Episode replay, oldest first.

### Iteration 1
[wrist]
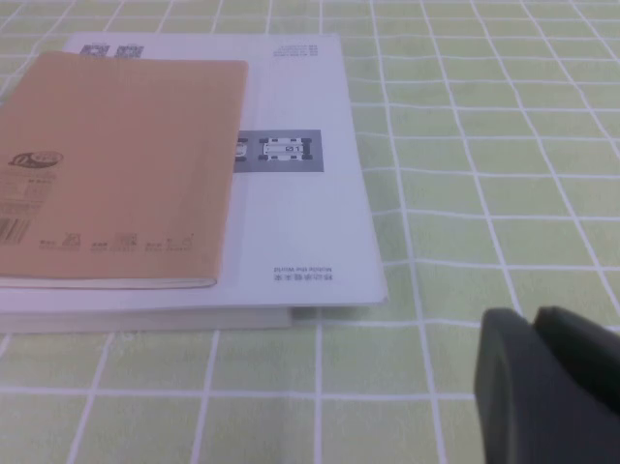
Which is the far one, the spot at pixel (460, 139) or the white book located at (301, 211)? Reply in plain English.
The spot at pixel (460, 139) is deeper.

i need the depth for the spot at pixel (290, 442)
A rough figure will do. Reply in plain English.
Somewhere near 9 inches.


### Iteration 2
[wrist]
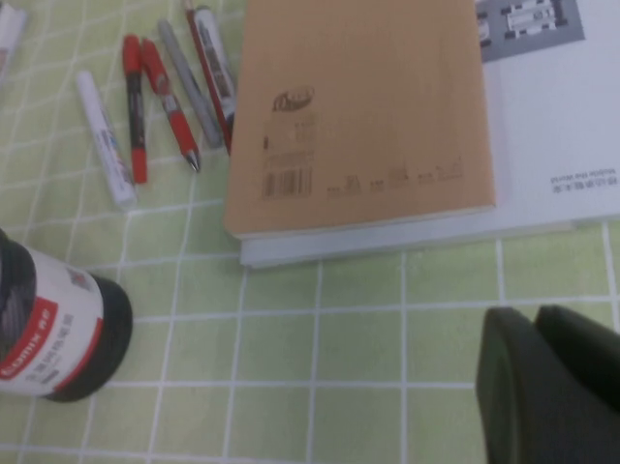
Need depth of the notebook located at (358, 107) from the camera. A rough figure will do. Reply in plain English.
Maybe 13 inches.

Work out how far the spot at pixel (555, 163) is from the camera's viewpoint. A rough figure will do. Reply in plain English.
Somewhere near 11 inches.


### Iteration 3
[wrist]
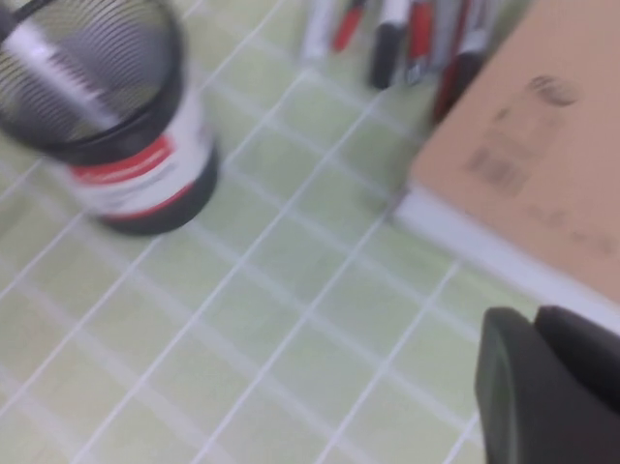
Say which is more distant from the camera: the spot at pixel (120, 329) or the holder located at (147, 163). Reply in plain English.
It's the spot at pixel (120, 329).

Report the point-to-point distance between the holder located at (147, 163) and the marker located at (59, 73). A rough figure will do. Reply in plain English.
Approximately 2 inches.

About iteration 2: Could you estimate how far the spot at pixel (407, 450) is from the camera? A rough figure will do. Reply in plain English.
It's 11 inches away.

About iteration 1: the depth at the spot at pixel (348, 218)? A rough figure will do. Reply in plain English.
Roughly 12 inches.

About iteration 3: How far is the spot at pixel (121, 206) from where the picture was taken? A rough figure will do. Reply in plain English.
The depth is 12 inches.

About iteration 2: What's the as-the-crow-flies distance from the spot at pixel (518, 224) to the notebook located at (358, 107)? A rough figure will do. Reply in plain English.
Around 4 inches, point to point.

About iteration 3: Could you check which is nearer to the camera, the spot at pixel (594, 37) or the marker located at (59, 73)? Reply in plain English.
The marker located at (59, 73) sits closer.

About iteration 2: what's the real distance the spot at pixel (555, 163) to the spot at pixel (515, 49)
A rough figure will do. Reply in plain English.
It's about 3 inches.

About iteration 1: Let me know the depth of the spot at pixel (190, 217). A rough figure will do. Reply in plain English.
About 11 inches from the camera.

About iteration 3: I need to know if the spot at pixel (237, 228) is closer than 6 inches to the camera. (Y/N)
N

